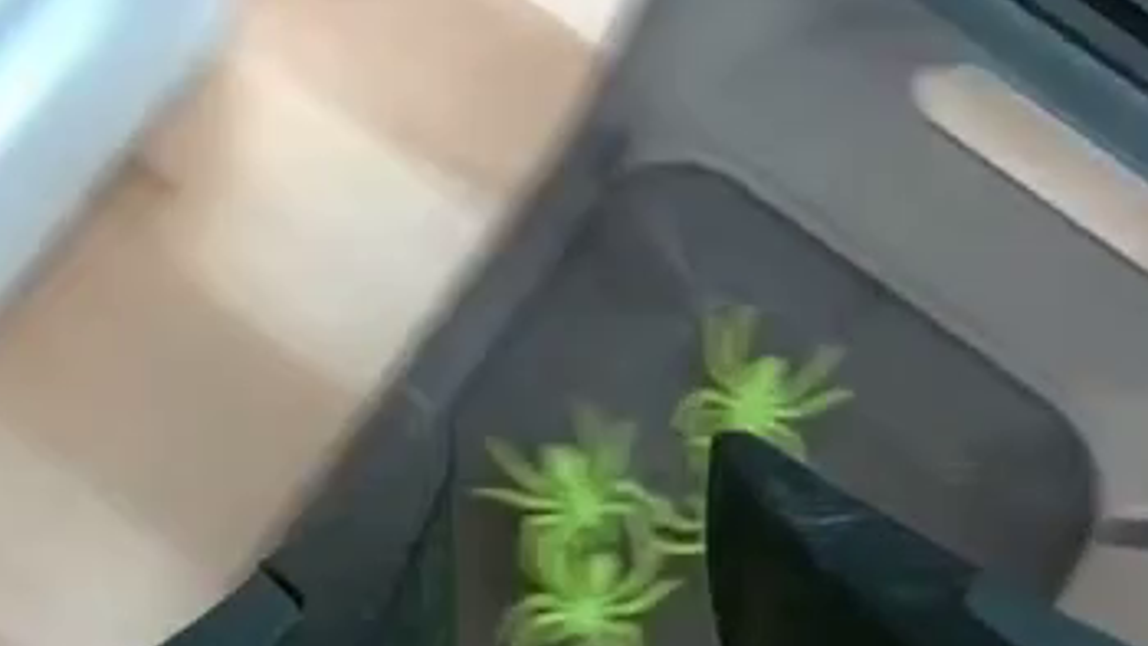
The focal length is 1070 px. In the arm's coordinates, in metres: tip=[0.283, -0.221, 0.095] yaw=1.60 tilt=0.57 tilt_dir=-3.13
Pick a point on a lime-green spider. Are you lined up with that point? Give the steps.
Lime-green spider: pixel (595, 598)
Where the gripper would land: (556, 515)
Gap right in the picture ≈ 0.007 m
Gap up in the picture ≈ -0.015 m
Picture right, in the arm's axes = (cos(yaw), sin(yaw)) = (cos(1.60), sin(1.60)) = (-0.029, 1.000)
Picture up, in the arm's axes = (-sin(yaw), cos(yaw)) = (-1.000, -0.029)
Move = gap right × picture right + gap up × picture up = 0.007 × (-0.029, 1.000) + (-0.015) × (-1.000, -0.029) = (0.015, 0.007) m
Target = tip + move = (0.283, -0.221) + (0.015, 0.007) = (0.298, -0.214) m
Distance to move = √(0.015² + 0.007²) = 0.017 m
Lined up (within 0.02 m)? 0.017 < 0.02, so yes
